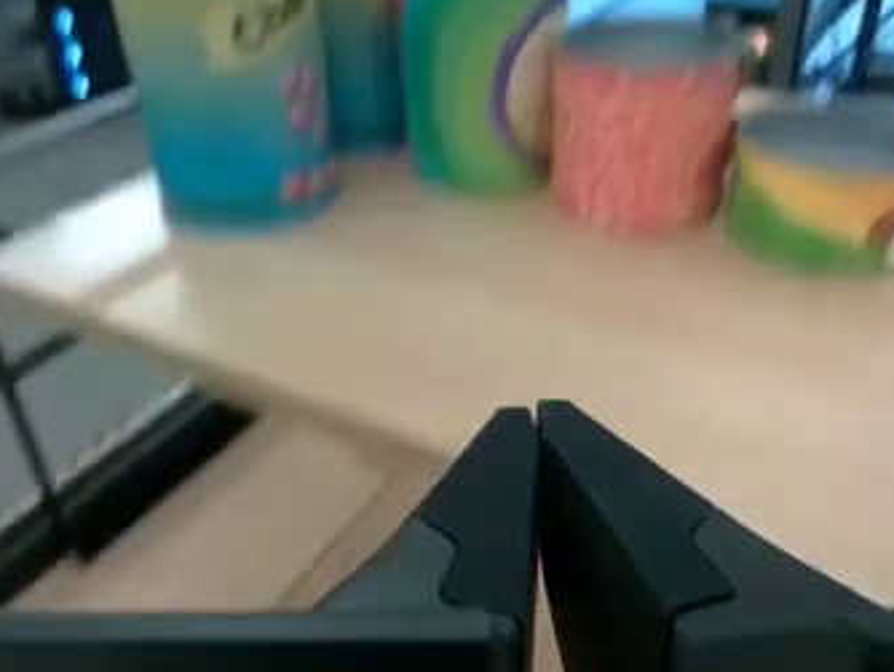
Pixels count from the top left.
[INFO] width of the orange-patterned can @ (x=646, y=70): 5.7 centimetres
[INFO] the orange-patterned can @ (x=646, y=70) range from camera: 26.9 centimetres
